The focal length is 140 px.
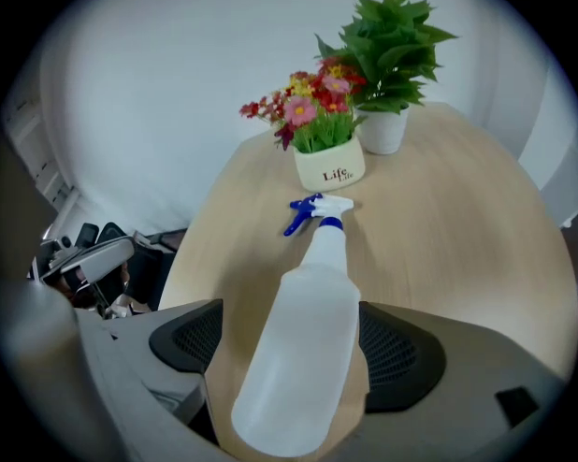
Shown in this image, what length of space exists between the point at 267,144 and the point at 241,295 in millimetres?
564

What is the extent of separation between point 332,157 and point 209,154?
0.954 m

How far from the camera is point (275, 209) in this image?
0.296 m

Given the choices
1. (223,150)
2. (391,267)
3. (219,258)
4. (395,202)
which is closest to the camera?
(391,267)

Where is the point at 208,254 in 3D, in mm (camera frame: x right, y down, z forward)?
(-194, 56, 310)

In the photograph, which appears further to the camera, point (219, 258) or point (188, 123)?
point (188, 123)

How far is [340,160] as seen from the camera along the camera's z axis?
0.208 m

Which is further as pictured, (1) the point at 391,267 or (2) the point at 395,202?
(2) the point at 395,202

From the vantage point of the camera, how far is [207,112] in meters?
0.607

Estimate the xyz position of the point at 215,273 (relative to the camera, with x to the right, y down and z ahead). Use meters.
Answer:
(-0.152, 0.088, 0.267)

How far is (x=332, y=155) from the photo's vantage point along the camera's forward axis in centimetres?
20.3

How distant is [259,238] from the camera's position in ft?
0.879

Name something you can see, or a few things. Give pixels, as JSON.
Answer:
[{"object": "bottle", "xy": [313, 301]}]

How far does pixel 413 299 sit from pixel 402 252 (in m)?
0.060

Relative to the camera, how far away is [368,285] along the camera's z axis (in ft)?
0.495

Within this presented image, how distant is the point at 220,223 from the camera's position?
1.173ft

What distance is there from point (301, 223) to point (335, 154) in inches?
4.99

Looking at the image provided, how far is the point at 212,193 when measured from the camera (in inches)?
19.48
